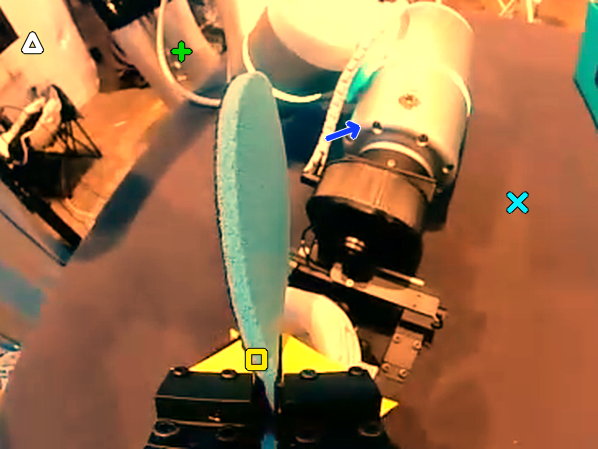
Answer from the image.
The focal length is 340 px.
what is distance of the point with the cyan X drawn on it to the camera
About 0.290 meters.

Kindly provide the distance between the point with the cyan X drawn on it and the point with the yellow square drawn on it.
About 0.312 meters.

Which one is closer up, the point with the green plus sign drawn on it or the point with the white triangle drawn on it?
The point with the green plus sign drawn on it.

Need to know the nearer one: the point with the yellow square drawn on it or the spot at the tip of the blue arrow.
The point with the yellow square drawn on it.

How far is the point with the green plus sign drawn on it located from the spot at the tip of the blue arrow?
About 1.349 meters.

